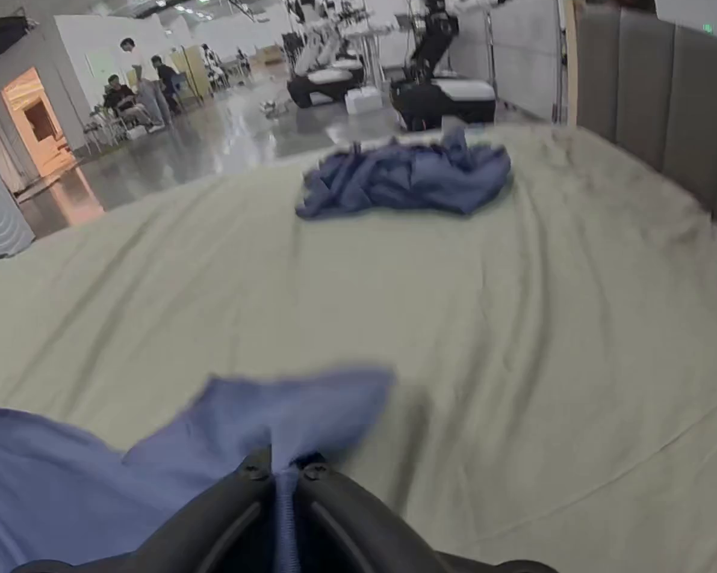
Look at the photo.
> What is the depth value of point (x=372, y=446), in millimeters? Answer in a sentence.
Point (x=372, y=446) lies at roughly 236 millimeters from the camera.
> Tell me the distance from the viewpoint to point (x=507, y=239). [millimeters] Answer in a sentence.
Looking through the camera, point (x=507, y=239) is about 417 millimeters away.
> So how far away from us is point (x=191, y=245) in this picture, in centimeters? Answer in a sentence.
Point (x=191, y=245) is at a depth of 49.2 centimeters.
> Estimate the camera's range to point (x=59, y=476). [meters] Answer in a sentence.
In camera coordinates, point (x=59, y=476) has a depth of 0.180 meters.
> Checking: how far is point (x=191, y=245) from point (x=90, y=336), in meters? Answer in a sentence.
distance from point (x=191, y=245) to point (x=90, y=336) is roughly 0.214 meters
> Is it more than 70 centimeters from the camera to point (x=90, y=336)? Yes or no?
no
